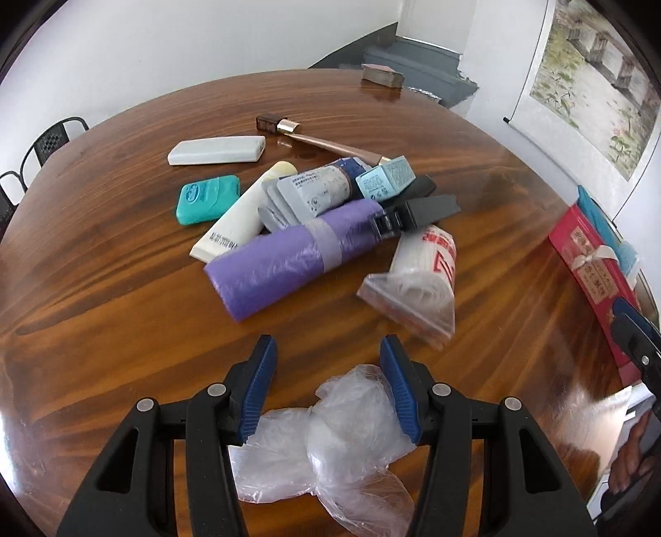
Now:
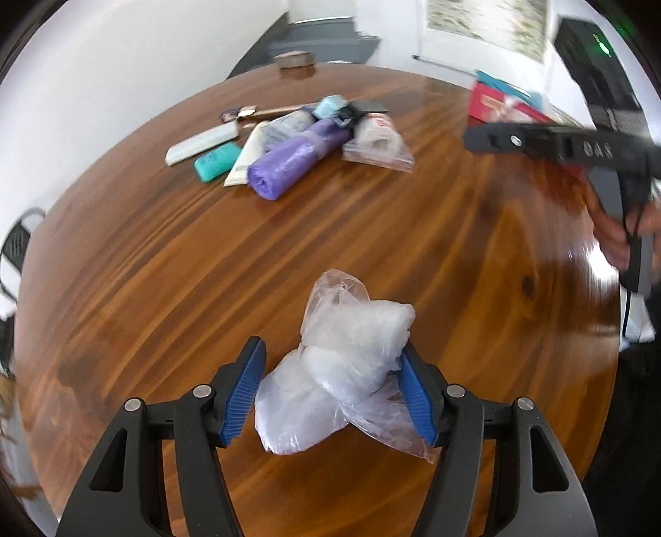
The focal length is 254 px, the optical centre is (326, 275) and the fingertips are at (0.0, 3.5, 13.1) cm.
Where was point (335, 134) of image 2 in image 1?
[366, 236]
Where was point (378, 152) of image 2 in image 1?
[412, 306]
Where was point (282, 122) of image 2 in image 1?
[300, 185]
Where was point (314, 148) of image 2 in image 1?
[320, 259]
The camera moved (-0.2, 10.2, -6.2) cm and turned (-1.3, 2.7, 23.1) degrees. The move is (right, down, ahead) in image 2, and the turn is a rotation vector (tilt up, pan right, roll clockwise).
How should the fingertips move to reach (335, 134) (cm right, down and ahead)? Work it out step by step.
In image 1: (366, 236)
Lens distortion: too large to triangulate
Depth ~ 21.5 cm
Right of the camera ~ 0.9 cm
Down from the camera ~ -13.5 cm
From the fingertips = (right, down, depth) - fingertips = (0.9, -13.5, 21.5) - (0.0, 3.5, 13.1) = (0.9, -17.0, 8.4) cm
Would closing now pinch that exact spot? no
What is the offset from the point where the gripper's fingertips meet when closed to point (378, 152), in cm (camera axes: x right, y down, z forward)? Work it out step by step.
In image 1: (412, 306)
Lens distortion: too large to triangulate
Depth ~ 19.8 cm
Right of the camera ~ 4.5 cm
Down from the camera ~ -10.7 cm
From the fingertips = (right, down, depth) - fingertips = (4.5, -10.7, 19.8) - (0.0, 3.5, 13.1) = (4.5, -14.2, 6.7) cm
Would closing now pinch that exact spot? no
